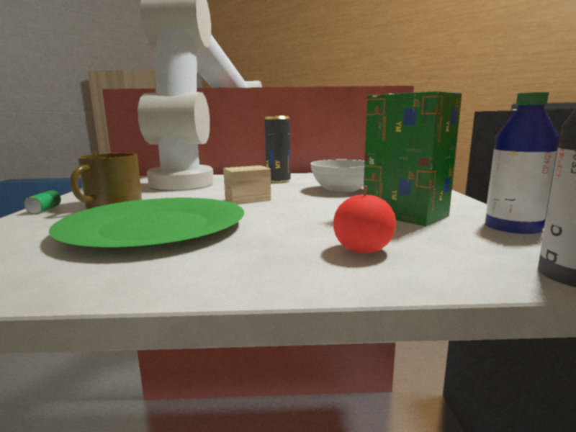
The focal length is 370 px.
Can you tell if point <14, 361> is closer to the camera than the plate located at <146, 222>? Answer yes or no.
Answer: no
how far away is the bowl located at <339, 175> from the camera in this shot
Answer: 24.9 in
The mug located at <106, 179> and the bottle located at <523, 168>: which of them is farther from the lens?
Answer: the mug
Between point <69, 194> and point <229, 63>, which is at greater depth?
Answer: point <229, 63>
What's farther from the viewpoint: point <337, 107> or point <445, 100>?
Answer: point <337, 107>
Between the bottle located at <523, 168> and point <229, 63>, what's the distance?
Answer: 26.7 in
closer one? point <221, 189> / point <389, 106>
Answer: point <389, 106>
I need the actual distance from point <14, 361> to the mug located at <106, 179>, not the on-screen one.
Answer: 44.5 in
